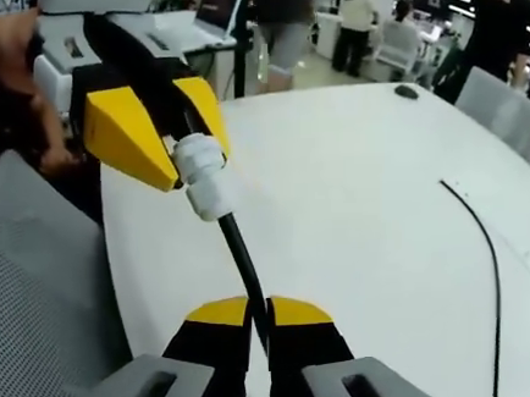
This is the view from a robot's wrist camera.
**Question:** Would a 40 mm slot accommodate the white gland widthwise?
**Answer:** Yes

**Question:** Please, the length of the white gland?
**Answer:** 32 mm

